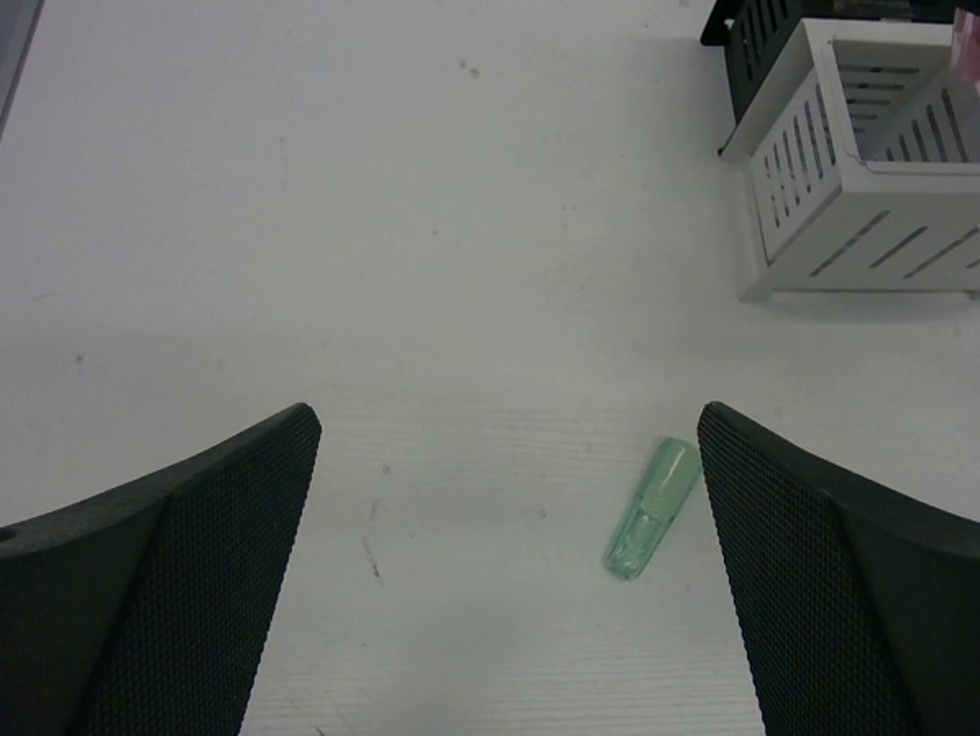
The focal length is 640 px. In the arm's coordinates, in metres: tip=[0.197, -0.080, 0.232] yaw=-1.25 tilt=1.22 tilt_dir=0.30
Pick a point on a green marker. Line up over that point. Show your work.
Green marker: at (652, 508)
Going straight down, the gripper lands at: (493, 539)
Error right in the picture ≈ 0.089 m
Error up in the picture ≈ 0.016 m
Picture right, in the arm's axes = (cos(yaw), sin(yaw)) = (cos(-1.25), sin(-1.25)) = (0.315, -0.949)
Picture up, in the arm's axes = (-sin(yaw), cos(yaw)) = (0.949, 0.315)
Move = error right × picture right + error up × picture up = 0.089 × (0.315, -0.949) + 0.016 × (0.949, 0.315) = (0.043, -0.079) m
New position = tip + move = (0.197, -0.080) + (0.043, -0.079) = (0.240, -0.159) m
Length of the move = √(0.043² + (-0.079)²) = 0.090 m
Already lined up (within 0.02 m)? 0.090 ≥ 0.02, so no
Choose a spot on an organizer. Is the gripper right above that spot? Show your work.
Organizer: at (887, 285)
Going straight down, the gripper lands at: (493, 539)
Error right in the picture ≈ 0.245 m
Error up in the picture ≈ 0.151 m
Picture right, in the arm's axes = (cos(yaw), sin(yaw)) = (cos(-1.25), sin(-1.25)) = (0.315, -0.949)
Picture up, in the arm's axes = (-sin(yaw), cos(yaw)) = (0.949, 0.315)
Move = error right × picture right + error up × picture up = 0.245 × (0.315, -0.949) + 0.151 × (0.949, 0.315) = (0.220, -0.185) m
New position = tip + move = (0.197, -0.080) + (0.220, -0.185) = (0.417, -0.265) m
Length of the move = √(0.220² + (-0.185)²) = 0.287 m
Lined up (within 0.02 m)? 0.287 ≥ 0.02, so no
